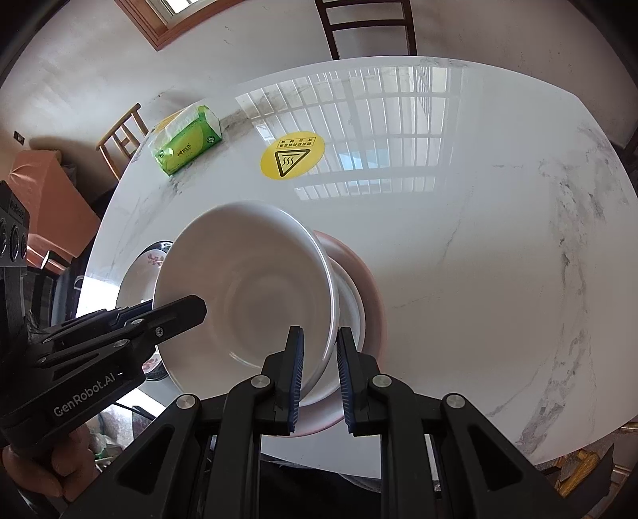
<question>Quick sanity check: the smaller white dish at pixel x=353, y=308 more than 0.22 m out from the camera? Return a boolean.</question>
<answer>False</answer>
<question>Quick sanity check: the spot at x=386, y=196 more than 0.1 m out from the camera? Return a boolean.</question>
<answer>True</answer>
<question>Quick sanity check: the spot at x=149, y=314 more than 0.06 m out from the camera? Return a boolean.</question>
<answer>True</answer>
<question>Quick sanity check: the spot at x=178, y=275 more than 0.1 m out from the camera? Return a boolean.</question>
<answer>True</answer>
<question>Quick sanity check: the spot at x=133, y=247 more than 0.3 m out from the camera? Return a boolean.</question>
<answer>True</answer>
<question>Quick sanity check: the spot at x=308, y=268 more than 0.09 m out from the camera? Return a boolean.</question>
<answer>True</answer>
